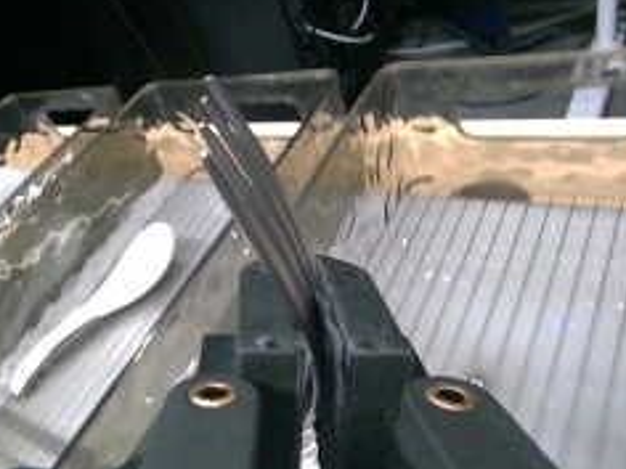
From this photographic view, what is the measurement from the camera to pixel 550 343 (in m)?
0.254

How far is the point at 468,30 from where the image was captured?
5.109 ft

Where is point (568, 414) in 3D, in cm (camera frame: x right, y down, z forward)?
(9.7, 6.9, 23.0)

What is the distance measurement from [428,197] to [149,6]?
1.281m

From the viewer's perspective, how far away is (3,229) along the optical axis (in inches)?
13.25

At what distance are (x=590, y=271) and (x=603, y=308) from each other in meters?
0.021

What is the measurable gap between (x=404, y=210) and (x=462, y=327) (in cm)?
8.8

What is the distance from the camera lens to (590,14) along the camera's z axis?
164.4 cm

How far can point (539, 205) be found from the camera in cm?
31.1

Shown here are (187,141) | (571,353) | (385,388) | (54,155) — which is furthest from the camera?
(187,141)

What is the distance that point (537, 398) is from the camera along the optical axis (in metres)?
0.238

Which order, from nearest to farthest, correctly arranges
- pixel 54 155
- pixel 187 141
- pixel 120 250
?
pixel 54 155
pixel 120 250
pixel 187 141

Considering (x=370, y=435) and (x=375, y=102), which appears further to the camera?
(x=375, y=102)

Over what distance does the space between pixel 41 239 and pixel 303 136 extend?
0.191 metres

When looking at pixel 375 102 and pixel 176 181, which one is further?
pixel 176 181

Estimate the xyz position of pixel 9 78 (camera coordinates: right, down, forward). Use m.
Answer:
(-0.597, -0.310, 1.081)

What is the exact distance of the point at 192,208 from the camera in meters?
0.404

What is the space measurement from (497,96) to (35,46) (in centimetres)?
114.4

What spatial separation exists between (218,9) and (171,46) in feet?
0.571

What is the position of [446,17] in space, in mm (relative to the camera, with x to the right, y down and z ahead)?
(354, -586, 1636)

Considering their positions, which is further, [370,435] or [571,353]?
[571,353]

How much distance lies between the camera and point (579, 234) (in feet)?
0.954

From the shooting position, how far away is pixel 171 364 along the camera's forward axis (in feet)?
0.747
